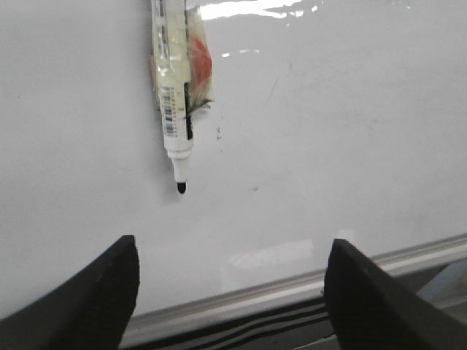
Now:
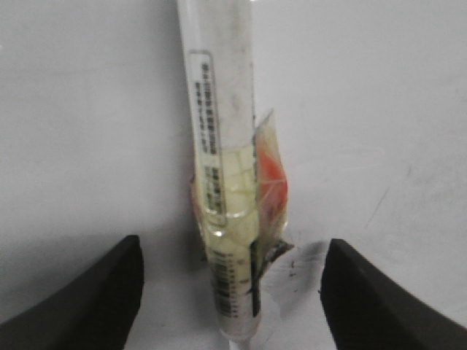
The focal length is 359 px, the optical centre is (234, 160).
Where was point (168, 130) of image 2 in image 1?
[136, 23]
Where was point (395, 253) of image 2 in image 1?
[286, 127]
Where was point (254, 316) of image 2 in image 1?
[188, 139]
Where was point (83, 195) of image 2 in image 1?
[81, 63]
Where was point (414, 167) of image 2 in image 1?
[293, 64]
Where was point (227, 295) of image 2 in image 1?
[170, 119]
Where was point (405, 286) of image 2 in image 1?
[295, 154]
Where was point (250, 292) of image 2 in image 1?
[185, 118]
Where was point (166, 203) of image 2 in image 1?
[134, 75]
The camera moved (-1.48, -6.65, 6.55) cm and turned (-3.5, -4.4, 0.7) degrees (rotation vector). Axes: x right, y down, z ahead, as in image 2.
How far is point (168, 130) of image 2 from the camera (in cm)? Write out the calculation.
In image 1: (136, 23)
Lens distortion: small
Without the rotation = (136, 23) rotated by (3.5, 4.4, -0.7) degrees = (161, 1)
Shift in y = 1 - 130 = -129 px
Pixels from centre = 1 - 160 = -159 px
Depth = (focal length * move down - pixels from centre * move ahead) / shift = (359 * (-6.65) - (-159) * 6.55) / (-129) = (-2387.35 - (-1041.45)) / (-129) = -1345.9 / (-129) = 10.4 cm
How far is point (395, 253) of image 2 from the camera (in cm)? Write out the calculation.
In image 1: (286, 127)
Lens distortion: small
Without the rotation = (286, 127) rotated by (3.5, 4.4, -0.7) degrees = (314, 103)
Shift in y = 103 - 253 = -150 px
Pixels from centre = 103 - 160 = -57 px
Depth = (focal length * move down - pixels from centre * move ahead) / shift = (359 * (-6.65) - (-57) * 6.55) / (-150) = (-2387.35 - (-373.35)) / (-150) = -2014 / (-150) = 13.4 cm
